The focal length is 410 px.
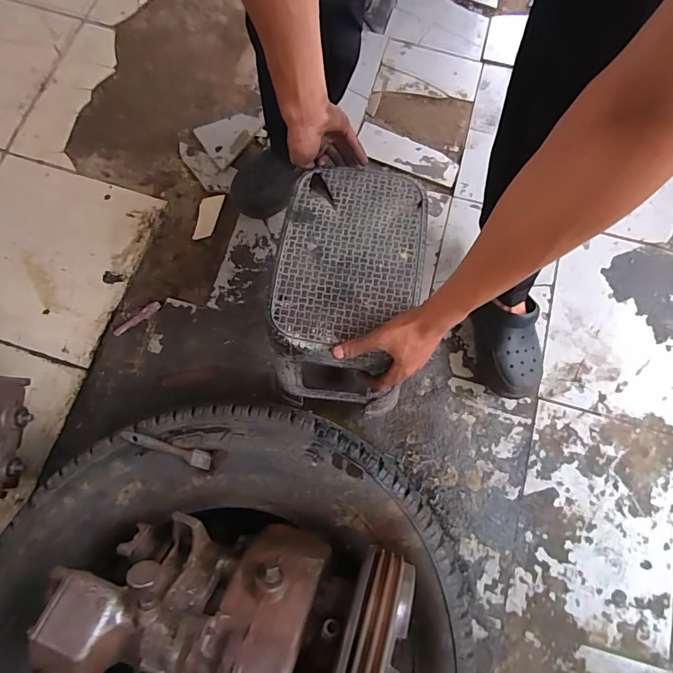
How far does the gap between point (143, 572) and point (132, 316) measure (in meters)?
0.488

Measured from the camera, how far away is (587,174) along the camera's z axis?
269 millimetres

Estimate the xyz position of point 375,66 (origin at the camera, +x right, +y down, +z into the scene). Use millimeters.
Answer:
(96, -664, 1015)

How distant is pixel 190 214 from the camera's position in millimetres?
916

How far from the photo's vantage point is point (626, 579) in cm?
74.3

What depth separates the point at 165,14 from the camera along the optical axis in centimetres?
106.1

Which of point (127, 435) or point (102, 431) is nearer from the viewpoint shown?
point (127, 435)

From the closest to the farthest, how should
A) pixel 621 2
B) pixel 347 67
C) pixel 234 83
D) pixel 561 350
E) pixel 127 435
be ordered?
pixel 621 2, pixel 127 435, pixel 347 67, pixel 561 350, pixel 234 83

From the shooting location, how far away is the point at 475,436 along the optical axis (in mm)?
803

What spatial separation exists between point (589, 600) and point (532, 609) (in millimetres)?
105

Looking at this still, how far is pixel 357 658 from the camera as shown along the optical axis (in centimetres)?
41.9

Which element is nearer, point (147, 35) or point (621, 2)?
point (621, 2)

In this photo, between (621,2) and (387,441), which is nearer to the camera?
(621,2)

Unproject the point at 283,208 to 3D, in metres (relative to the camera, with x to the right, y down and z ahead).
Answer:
(-0.113, -0.275, 0.889)

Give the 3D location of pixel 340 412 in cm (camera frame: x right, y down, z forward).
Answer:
(0.9, 14.6, 79.7)

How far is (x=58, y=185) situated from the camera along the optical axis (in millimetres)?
910

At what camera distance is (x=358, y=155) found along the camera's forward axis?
1.946 ft

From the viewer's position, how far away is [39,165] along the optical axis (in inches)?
36.24

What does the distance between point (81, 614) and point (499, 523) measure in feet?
2.164

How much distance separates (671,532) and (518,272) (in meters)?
0.752

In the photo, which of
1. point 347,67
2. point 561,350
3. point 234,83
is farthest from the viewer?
point 234,83

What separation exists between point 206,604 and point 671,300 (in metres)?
1.028

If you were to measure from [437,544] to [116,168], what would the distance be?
0.995 metres
